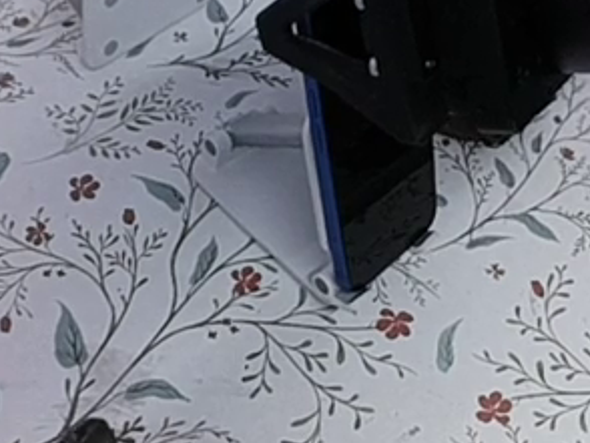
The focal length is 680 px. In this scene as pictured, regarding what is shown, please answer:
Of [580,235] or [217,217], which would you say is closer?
[217,217]

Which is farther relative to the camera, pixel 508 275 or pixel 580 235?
pixel 580 235

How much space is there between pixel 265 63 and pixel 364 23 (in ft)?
0.776

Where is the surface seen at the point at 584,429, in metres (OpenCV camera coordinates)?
(0.138, 0.107, 0.306)

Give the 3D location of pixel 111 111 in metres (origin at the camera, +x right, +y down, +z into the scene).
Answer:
(-0.104, -0.059, 0.374)

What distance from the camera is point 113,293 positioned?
310mm

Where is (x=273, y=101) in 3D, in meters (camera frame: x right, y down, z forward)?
(-0.013, -0.071, 0.403)

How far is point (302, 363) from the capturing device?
30.7cm

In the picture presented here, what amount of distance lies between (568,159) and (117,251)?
28.6 centimetres

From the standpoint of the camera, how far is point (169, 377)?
0.957ft

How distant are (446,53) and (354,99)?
0.042m

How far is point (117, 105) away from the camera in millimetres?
377

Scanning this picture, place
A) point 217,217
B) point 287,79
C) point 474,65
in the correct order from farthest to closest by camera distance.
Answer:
point 287,79
point 217,217
point 474,65

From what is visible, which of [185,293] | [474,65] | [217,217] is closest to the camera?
[474,65]

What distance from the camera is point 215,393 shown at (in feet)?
0.955

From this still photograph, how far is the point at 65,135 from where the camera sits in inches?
14.07

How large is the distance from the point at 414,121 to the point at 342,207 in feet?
0.299

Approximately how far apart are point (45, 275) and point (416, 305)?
17.9cm

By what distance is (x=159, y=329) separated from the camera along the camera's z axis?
30.4cm

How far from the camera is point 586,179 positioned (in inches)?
16.26

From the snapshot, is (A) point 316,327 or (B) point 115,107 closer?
(A) point 316,327

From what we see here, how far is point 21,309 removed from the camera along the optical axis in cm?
29.5
